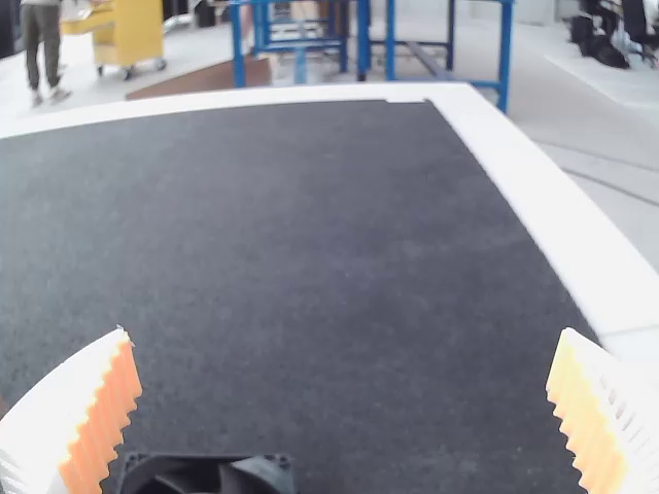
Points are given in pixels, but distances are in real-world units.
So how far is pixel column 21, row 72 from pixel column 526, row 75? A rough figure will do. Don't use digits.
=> Five thousand eight hundred fifty-one millimetres
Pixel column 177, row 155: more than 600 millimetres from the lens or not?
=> Yes
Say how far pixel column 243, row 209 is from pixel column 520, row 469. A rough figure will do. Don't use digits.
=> Four hundred seven millimetres
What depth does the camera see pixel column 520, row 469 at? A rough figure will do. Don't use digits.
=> Two hundred ninety-eight millimetres
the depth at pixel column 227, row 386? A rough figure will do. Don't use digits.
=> Three hundred sixty-nine millimetres
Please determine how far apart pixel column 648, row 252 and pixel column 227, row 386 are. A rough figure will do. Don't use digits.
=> Two thousand three hundred eighty-two millimetres
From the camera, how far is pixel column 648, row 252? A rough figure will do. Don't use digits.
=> Two thousand two hundred twenty-three millimetres
